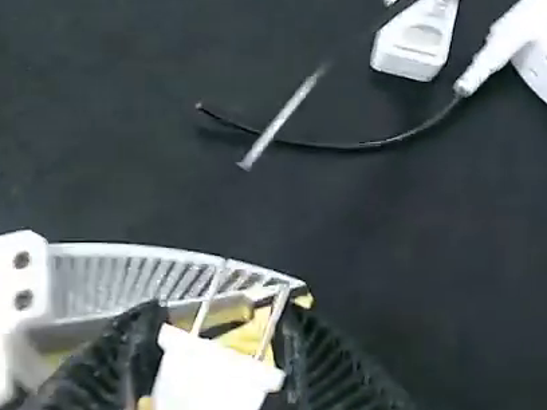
### What is the direct line distance between the surface at (342,161) and the surface at (240,154)?
4.5 centimeters.

### Judging by depth only, is the surface at (290,50) nearer to the viewer than the surface at (79,338)?
No.

### How far off is the surface at (211,271) from the surface at (35,127)?
14.7 centimeters.

### What is the depth value of the surface at (240,154)?
26.6 centimeters.

### Range to the surface at (211,271)?
15.2 centimeters.

### At what distance from the camera does the surface at (258,36) appear?
28.1 centimeters.

### What is the distance between the surface at (258,36) and the surface at (79,338), measured point to point?
18.0 centimeters.

### How far off is the surface at (35,127) from whoever took this picture?
26.1 centimeters.

